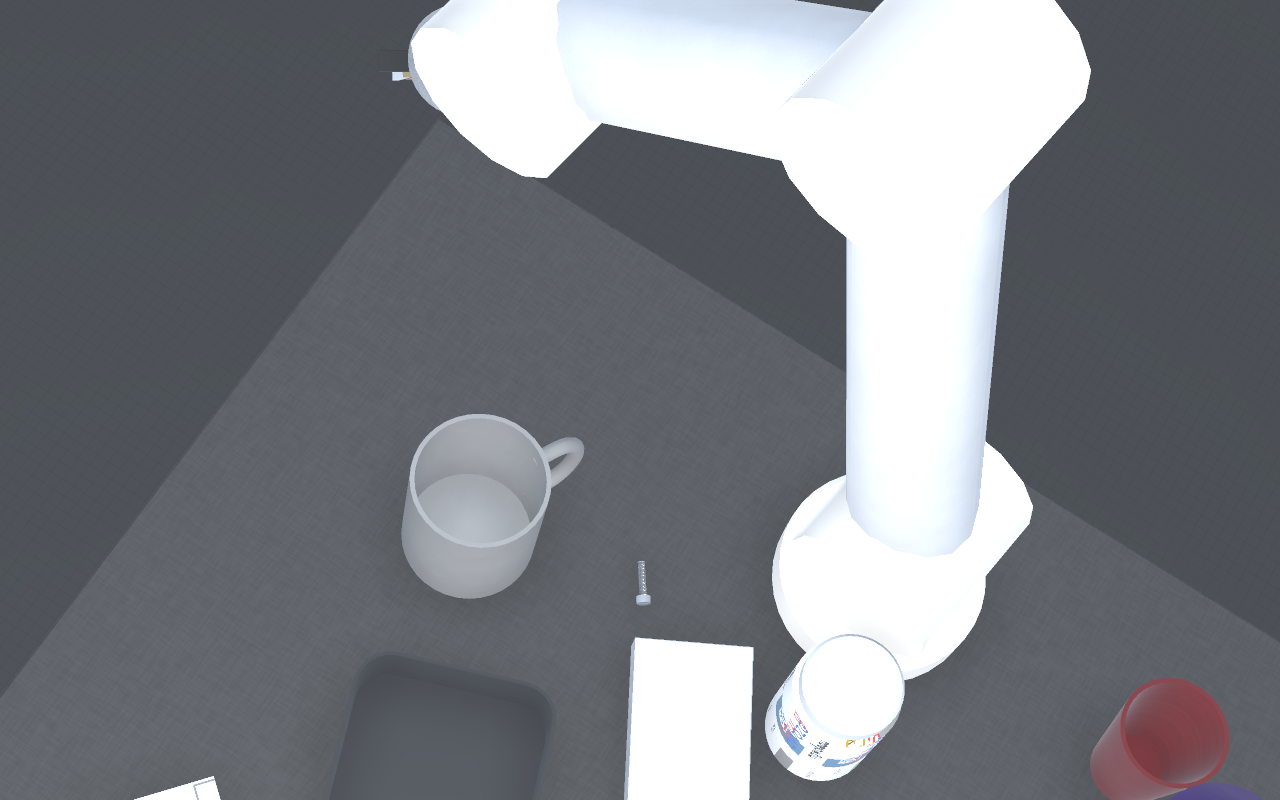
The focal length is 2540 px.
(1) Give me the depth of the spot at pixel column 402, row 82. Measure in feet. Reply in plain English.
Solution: The range from the camera to the spot at pixel column 402, row 82 is 8.9 ft.
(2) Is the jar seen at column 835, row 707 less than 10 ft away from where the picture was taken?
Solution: yes
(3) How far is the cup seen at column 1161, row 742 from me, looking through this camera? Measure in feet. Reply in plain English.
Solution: The estimated depth of the cup seen at column 1161, row 742 from the camera is 5.5 ft.
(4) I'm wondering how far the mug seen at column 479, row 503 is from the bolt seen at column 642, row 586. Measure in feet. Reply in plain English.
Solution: The Euclidean distance from the bolt seen at column 642, row 586 to the mug seen at column 479, row 503 measures 0.4 ft.
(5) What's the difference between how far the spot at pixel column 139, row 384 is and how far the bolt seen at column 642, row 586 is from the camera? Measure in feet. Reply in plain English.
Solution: Subtracting the depth of the bolt seen at column 642, row 586 from that of the spot at pixel column 139, row 384 gives 2.8 ft.
